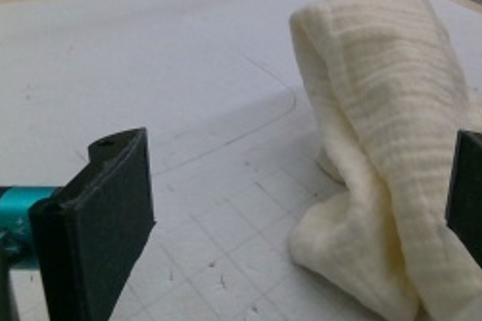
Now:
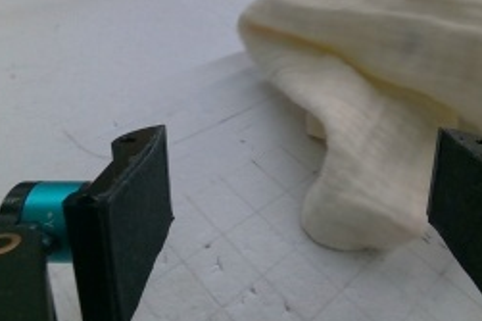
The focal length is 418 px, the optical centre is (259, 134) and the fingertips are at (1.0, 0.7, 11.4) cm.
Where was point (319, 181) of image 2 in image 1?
[323, 202]
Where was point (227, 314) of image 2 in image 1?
out of view
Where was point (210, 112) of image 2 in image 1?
[216, 134]
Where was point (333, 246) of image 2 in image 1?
[332, 268]
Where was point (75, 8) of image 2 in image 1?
[88, 32]
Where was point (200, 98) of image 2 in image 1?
[207, 121]
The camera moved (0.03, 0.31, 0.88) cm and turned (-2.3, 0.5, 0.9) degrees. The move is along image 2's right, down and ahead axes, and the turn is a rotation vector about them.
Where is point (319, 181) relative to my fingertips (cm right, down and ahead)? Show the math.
Same point in image 1: (323, 202)
Lens distortion: small
Without the rotation = (323, 202) rotated by (2.3, -0.5, -0.9) degrees = (320, 184)
Shift in y = 184 - 181 = 3 px, too small to triangulate
Estimated depth ≈ 18.0 cm
Right of the camera = (x - centre x) · depth / focal length = (319 - 259) · 18.0 / 418 = 2.6 cm
Down from the camera = (y - centre y) · depth / focal length = (181 - 134) · 18.0 / 418 = 2.0 cm
Offset = (right, down, depth) - fingertips = (2.6, 2.0, 18.0) - (1.0, 0.7, 11.4) = (1.6, 1.3, 6.6) cm
Between the fingers? no
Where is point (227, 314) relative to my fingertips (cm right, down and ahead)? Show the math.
Same point in image 1: out of view, so can't triangulate
Estimated depth ≈ 14.7 cm
Right of the camera = (x - centre x) · depth / focal length = (227 - 259) · 14.7 / 418 = -1.1 cm
Down from the camera = (y - centre y) · depth / focal length = (314 - 134) · 14.7 / 418 = 6.3 cm
Offset = (right, down, depth) - fingertips = (-1.1, 6.3, 14.7) - (1.0, 0.7, 11.4) = (-2.1, 5.6, 3.3) cm
Between the fingers? no
